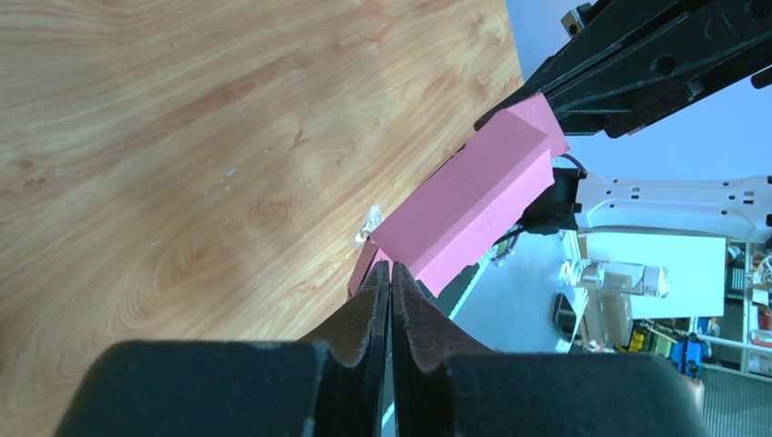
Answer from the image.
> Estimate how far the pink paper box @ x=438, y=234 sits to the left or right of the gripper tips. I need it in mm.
Right by 19 mm.
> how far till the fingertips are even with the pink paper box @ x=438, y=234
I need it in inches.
0.5 in.
